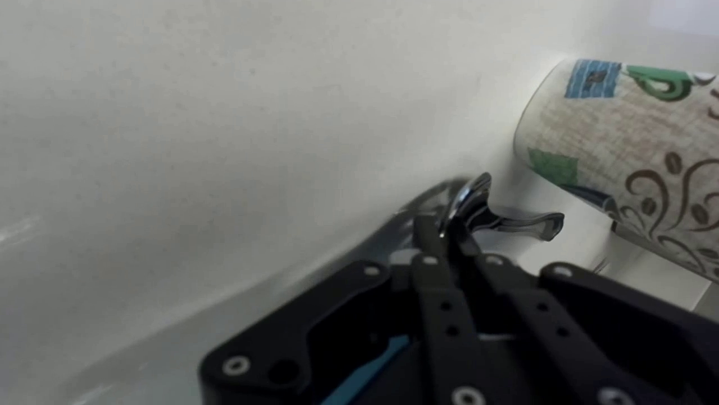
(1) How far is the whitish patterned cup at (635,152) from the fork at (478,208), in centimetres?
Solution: Around 6.8 centimetres.
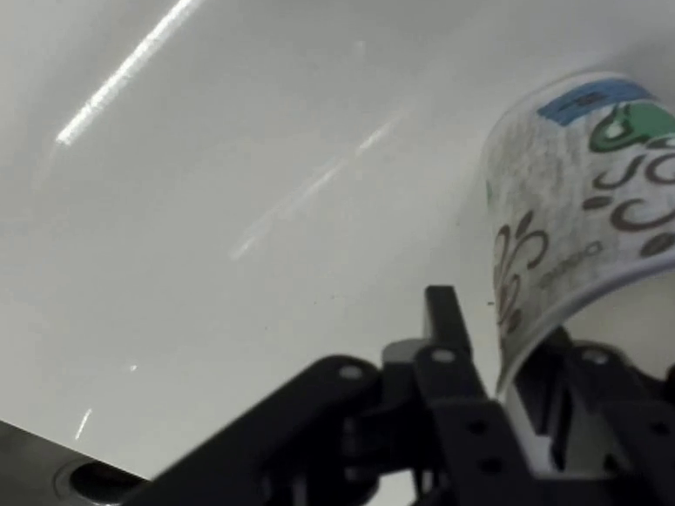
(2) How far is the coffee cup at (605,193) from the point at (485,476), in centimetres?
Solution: Around 8.9 centimetres.
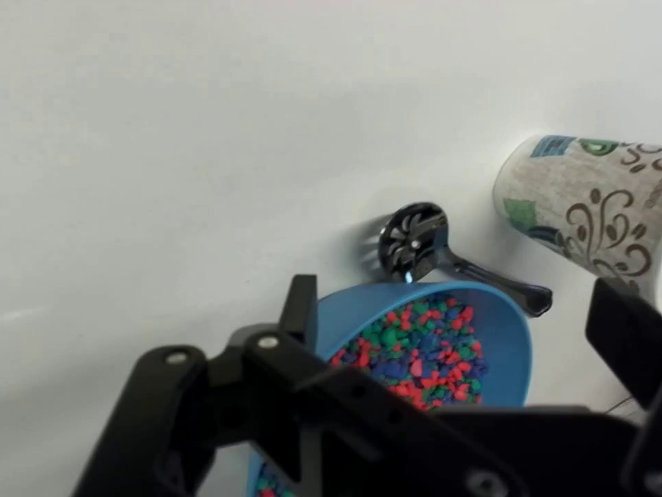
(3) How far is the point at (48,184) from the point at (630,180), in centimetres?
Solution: Around 25.6 centimetres.
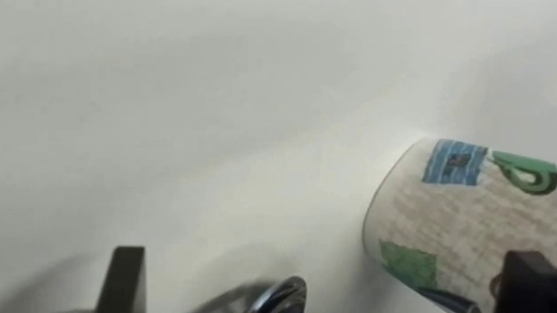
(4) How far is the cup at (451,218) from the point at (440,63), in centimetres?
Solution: Around 6.6 centimetres.
